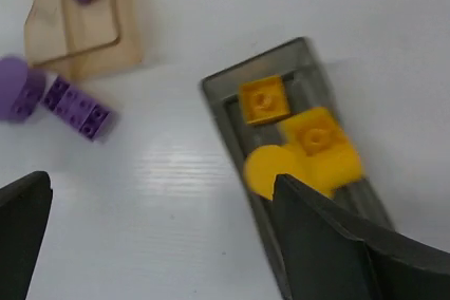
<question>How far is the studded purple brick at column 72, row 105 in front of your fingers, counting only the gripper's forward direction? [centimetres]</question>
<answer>16.8 centimetres</answer>
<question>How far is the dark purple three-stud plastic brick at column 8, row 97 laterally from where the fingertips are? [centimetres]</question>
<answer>Left 14.4 centimetres</answer>
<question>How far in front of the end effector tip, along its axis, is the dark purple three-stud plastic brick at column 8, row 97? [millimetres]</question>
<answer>174 millimetres</answer>
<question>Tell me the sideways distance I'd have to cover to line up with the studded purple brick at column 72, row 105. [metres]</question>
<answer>Left 0.086 metres</answer>
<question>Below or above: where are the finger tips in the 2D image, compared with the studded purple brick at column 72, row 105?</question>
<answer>Below</answer>
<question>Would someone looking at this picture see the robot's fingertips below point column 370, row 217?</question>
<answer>No</answer>
